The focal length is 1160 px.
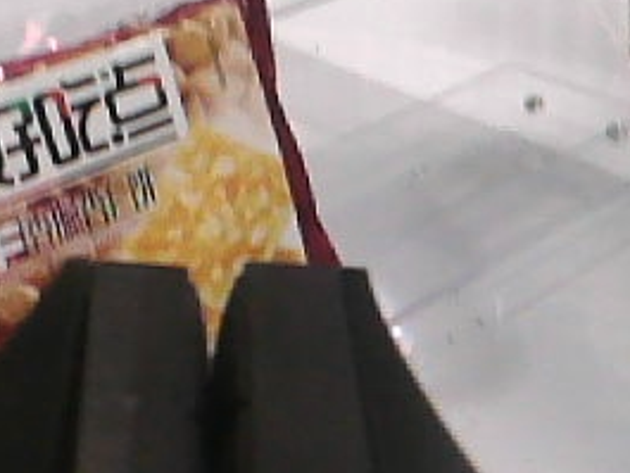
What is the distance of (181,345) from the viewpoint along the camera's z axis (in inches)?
4.01

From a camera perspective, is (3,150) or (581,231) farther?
(581,231)

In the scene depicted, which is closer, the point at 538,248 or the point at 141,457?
the point at 141,457

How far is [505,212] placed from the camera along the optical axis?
0.51m

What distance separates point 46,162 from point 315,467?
0.918ft

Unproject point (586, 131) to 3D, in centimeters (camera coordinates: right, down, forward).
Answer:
(12.9, -5.1, 57.0)

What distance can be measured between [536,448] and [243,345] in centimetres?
30.5

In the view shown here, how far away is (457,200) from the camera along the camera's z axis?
1.716ft

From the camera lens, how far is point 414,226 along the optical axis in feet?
1.66

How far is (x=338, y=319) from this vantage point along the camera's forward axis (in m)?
0.10

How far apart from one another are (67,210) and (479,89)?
1.030 ft

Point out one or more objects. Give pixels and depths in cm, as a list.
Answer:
- maroon-edged cracker packet (120, 169): 36.5 cm

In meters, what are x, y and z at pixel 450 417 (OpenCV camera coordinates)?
(0.044, 0.059, 0.403)

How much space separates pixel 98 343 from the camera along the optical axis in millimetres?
99

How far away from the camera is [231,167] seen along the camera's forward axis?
393 millimetres

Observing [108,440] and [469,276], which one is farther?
[469,276]

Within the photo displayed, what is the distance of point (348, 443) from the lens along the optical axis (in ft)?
0.29

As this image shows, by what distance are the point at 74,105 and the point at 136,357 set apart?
266 millimetres
